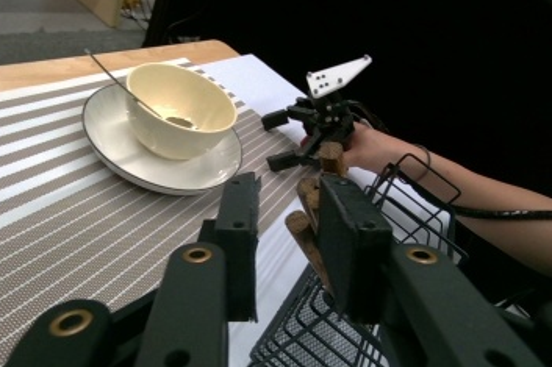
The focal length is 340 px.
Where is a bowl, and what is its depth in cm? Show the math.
Location: (171, 88)
Edges: (129, 110), (235, 110)
Size in pixels = 235 − 129 = 106 px
True size ≈ 11.8 cm
Depth = focal length × true size ÷ size in pixels = 340 × 11.8 ÷ 106 = 37.8 cm
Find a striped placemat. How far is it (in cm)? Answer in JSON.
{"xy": [49, 233], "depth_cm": 27.4}
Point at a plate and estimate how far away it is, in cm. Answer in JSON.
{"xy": [180, 178], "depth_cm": 37.0}
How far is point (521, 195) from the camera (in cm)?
43.3
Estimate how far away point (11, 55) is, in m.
1.376
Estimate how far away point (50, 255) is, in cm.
26.3
